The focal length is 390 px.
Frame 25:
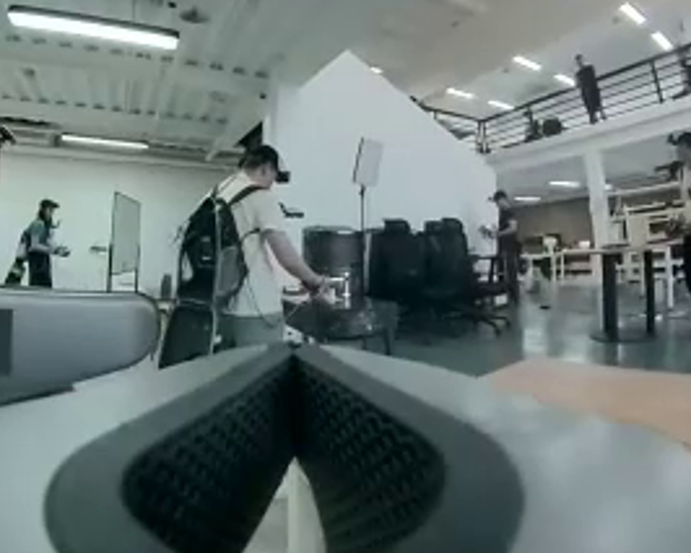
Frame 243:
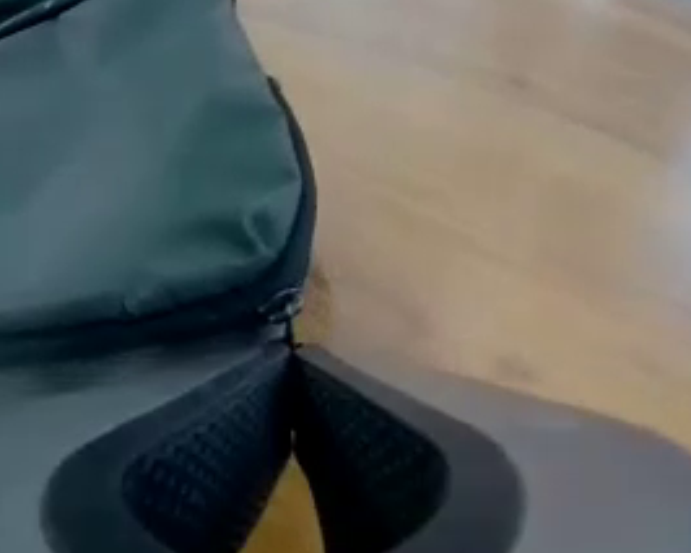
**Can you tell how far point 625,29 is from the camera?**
Somewhere near 0.31 m.

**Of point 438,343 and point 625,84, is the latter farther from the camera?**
yes

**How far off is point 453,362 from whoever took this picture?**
Roughly 0.17 m from the viewpoint.

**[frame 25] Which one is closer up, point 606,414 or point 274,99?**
Closer: point 606,414

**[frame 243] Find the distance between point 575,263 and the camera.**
It's about 0.19 m away.

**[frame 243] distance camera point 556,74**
About 0.27 m.

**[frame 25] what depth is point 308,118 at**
I'd estimate 3.66 m.

